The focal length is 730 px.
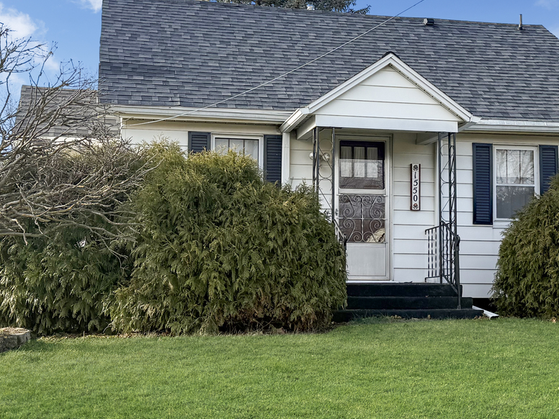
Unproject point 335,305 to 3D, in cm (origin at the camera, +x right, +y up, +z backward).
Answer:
(73, -125, -941)

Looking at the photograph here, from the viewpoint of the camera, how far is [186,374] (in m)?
6.40

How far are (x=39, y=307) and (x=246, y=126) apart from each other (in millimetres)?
4415

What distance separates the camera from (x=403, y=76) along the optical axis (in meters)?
11.0

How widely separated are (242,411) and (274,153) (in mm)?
7054

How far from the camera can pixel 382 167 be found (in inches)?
473

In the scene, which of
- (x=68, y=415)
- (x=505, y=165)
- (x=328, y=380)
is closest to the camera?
(x=68, y=415)

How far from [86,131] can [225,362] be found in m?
5.74

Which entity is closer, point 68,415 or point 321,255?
point 68,415

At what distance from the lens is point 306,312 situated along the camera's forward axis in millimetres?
8903

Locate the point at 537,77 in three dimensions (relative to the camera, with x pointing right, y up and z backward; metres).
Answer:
(4.98, 2.55, -13.62)

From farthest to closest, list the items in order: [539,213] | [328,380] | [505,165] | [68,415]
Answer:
[505,165] → [539,213] → [328,380] → [68,415]

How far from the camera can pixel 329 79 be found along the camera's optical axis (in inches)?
510

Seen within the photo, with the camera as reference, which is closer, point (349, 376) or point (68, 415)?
point (68, 415)

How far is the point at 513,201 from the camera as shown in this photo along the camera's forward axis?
40.4 feet

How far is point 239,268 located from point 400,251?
3935 millimetres

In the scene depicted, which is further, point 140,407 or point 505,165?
point 505,165

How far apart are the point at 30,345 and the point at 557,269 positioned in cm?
699

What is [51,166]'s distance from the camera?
9.20 m

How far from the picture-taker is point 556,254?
10066mm

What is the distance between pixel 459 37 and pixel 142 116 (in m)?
7.06

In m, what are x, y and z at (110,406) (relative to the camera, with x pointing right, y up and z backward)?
(-1.22, -1.43, -5.40)

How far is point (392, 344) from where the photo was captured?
7790 mm
